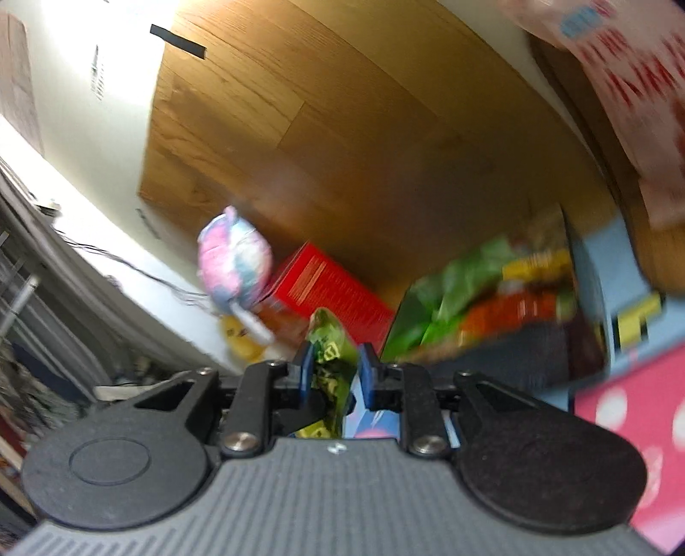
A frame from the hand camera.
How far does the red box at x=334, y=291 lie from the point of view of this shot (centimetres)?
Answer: 46 centimetres
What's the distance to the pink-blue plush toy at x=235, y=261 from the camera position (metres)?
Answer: 0.48 metres
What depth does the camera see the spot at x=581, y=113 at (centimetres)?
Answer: 21 centimetres
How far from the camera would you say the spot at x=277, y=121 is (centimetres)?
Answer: 36 centimetres
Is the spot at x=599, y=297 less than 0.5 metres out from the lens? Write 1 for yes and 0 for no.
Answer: 1
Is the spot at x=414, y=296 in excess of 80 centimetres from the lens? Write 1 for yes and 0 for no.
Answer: 0
